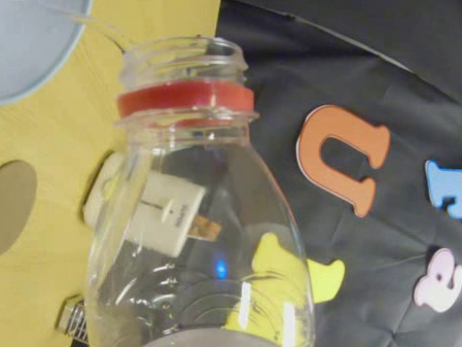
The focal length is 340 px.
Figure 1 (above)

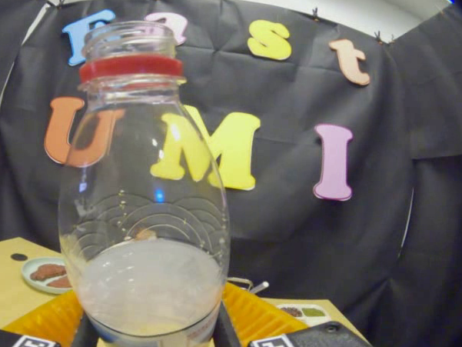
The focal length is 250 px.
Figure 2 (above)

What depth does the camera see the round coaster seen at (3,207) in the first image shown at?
26.4 cm
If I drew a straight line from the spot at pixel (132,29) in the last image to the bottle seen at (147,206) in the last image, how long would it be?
6.9 cm
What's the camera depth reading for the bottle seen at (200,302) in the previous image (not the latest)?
6.9 cm
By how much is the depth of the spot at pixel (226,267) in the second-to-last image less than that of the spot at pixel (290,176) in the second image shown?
75.3 cm
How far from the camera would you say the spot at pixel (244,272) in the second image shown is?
76.8 cm
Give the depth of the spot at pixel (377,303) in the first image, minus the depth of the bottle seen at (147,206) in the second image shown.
85.2 cm
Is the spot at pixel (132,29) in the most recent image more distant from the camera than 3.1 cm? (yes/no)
Yes
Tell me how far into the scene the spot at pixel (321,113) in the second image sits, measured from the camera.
89.3 cm
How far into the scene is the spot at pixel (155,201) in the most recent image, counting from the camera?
7.2 cm
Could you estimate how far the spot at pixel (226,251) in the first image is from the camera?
7.3 cm
